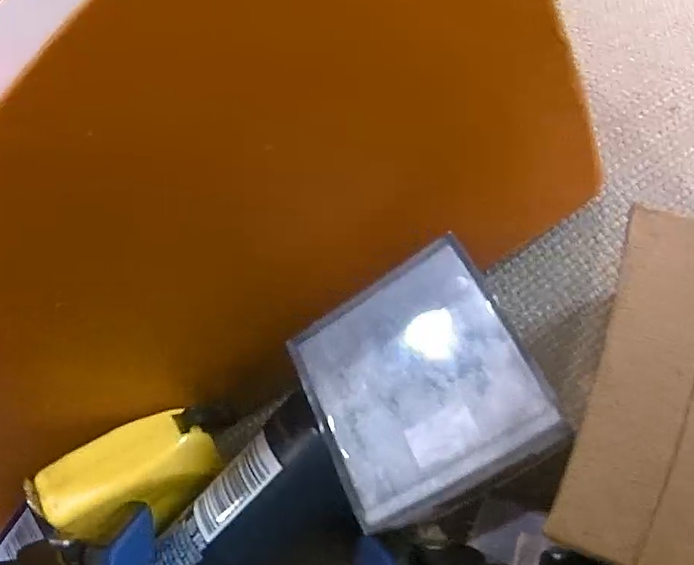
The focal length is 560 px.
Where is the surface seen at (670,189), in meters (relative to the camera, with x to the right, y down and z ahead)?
(0.085, -0.028, 0.129)

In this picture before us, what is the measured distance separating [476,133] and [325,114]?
0.034 m

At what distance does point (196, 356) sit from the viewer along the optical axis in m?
0.134

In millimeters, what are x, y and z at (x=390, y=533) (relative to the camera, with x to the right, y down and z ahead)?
(9, 47, 99)

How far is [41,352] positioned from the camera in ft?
0.367

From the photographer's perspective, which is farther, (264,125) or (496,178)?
(496,178)

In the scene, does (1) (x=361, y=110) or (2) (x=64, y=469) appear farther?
(2) (x=64, y=469)

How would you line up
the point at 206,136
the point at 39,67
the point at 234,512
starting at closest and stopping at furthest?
the point at 39,67 < the point at 206,136 < the point at 234,512

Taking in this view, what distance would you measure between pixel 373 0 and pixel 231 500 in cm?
10.5

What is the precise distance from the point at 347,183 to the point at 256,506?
72mm

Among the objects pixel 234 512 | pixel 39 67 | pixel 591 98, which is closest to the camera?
pixel 39 67

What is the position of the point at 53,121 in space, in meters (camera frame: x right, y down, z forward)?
(-0.044, -0.027, 0.077)

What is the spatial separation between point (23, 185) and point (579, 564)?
0.113 m

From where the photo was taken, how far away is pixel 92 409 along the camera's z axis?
134 millimetres

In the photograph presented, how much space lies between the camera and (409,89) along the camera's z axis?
0.099 meters

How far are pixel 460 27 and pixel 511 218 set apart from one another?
5.7 centimetres

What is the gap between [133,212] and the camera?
0.317ft

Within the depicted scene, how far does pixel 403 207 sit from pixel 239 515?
77 mm

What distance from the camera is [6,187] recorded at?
0.267ft

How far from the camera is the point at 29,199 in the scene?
3.34 inches

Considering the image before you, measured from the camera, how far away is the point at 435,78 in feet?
0.324

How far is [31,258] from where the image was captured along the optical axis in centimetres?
9.4

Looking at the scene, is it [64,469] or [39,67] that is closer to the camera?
[39,67]
